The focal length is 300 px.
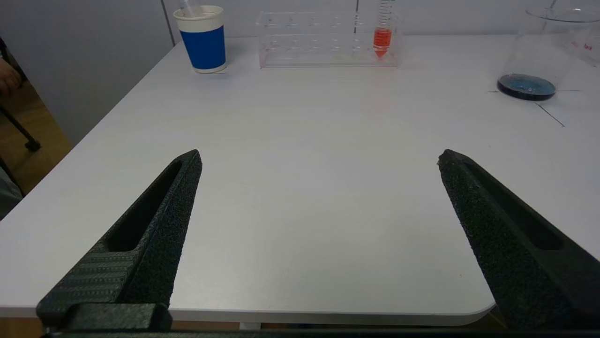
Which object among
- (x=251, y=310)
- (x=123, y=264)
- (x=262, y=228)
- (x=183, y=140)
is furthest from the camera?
(x=183, y=140)

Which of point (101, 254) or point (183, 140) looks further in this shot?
point (183, 140)

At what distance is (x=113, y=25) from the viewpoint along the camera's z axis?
2.287ft

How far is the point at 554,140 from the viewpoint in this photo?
345 mm

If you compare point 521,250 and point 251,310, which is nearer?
point 521,250

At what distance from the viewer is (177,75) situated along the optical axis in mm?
514

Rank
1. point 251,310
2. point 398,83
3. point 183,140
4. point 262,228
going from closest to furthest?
point 251,310, point 262,228, point 183,140, point 398,83

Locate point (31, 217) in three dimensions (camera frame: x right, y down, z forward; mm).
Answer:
(-252, 48, 284)

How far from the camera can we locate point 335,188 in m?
0.298

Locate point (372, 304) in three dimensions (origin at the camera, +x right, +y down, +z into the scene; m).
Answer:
(0.053, 0.096, 0.211)

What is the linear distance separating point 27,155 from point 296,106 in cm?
199.0

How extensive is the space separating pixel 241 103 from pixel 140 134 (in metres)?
0.139

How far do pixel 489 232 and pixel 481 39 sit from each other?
0.665m

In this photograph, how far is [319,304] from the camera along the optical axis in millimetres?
212

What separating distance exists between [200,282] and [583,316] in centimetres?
22.0

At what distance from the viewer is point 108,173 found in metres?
0.327

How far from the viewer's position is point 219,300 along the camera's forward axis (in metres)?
0.217

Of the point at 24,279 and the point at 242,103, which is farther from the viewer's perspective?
the point at 242,103

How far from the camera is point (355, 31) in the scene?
59.9cm

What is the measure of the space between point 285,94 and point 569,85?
41.8 cm

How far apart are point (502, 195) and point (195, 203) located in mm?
253

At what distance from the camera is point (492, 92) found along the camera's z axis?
435mm

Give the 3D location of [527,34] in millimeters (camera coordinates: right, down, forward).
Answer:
(302, -173, 392)
